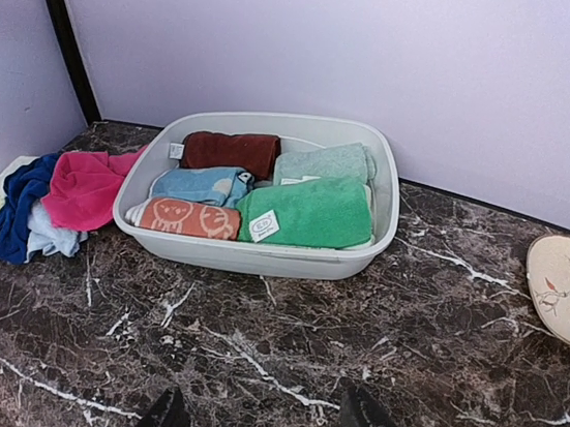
Operator: What's the straight-line gap from fingertip to the white label located at (264, 225) (m)?
Robot: Approx. 0.314 meters.
